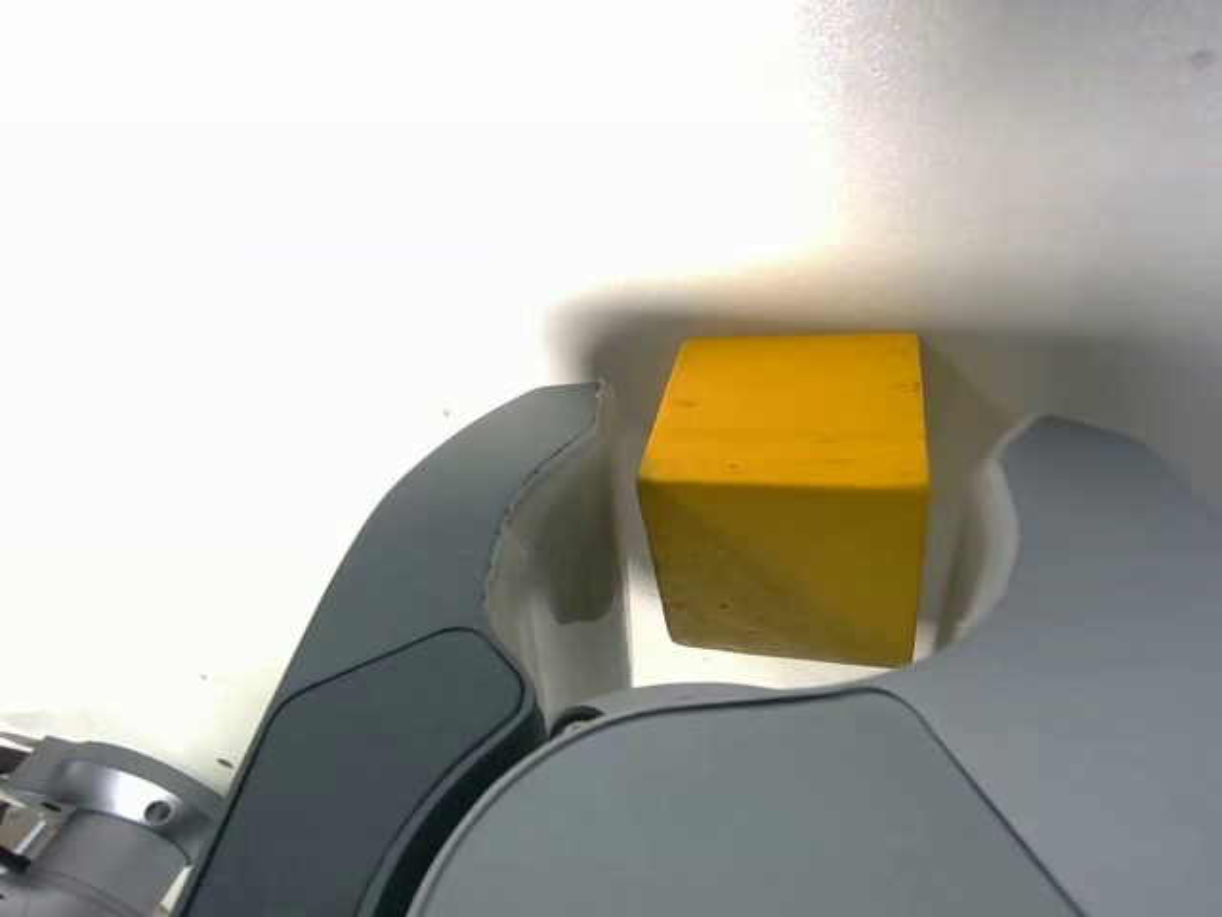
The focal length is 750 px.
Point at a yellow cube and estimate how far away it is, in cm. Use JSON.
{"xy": [783, 486], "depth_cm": 10.0}
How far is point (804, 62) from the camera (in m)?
0.10
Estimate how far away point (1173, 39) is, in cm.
9.2
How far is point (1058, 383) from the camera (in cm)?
12.4
